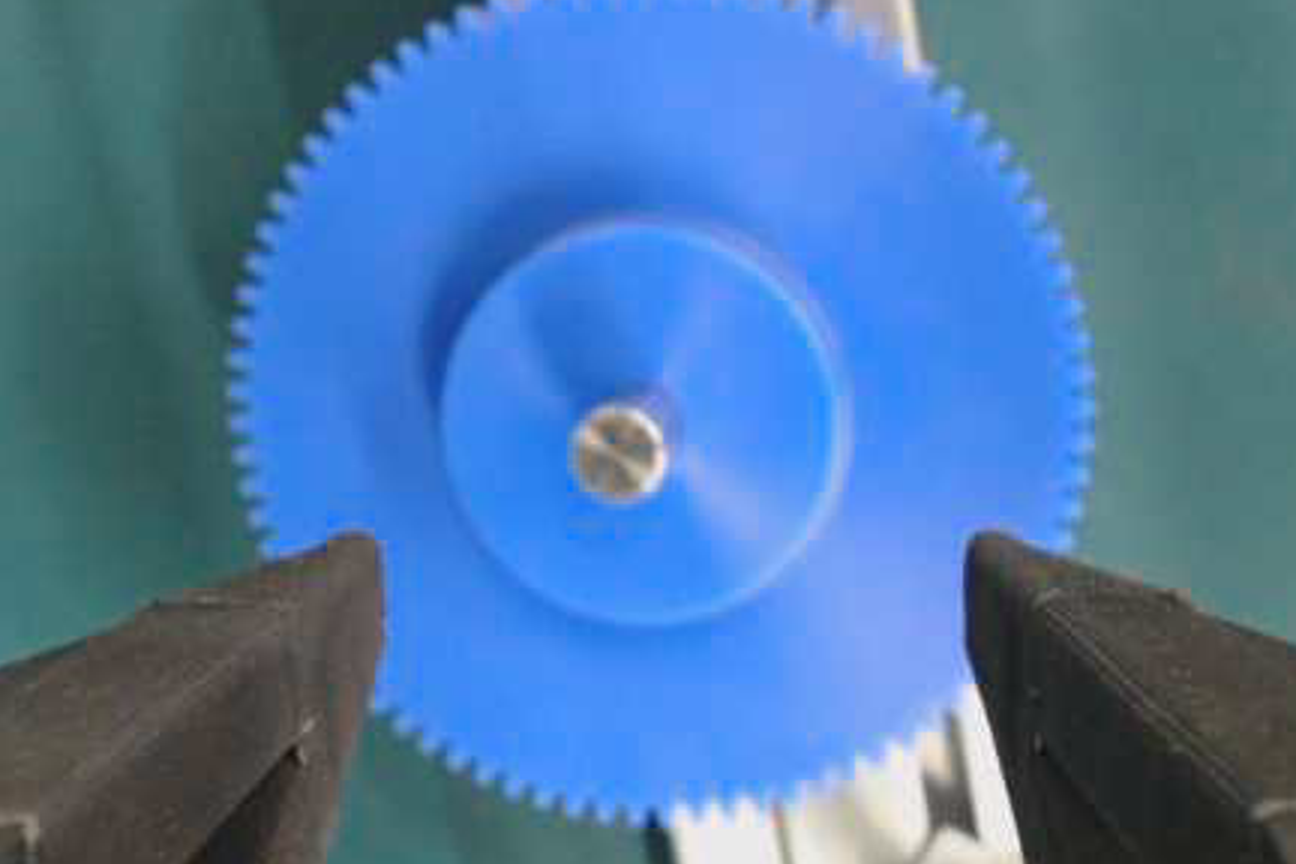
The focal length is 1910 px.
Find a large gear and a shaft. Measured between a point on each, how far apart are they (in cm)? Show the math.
Large gear: pixel (661, 397), depth ≈ 25.9 cm
Shaft: pixel (619, 454), depth ≈ 24.7 cm
Gap across the image ≈ 0.9 cm
Depth gap = 25.9 - 24.7 = 1.2 cm
Total distance = sqrt(gap across the image^2 + depth gap^2) = sqrt(0.9^2 + 1.2^2) = 1.5 cm
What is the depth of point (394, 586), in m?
0.283
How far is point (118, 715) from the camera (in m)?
0.115
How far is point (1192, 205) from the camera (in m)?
0.313
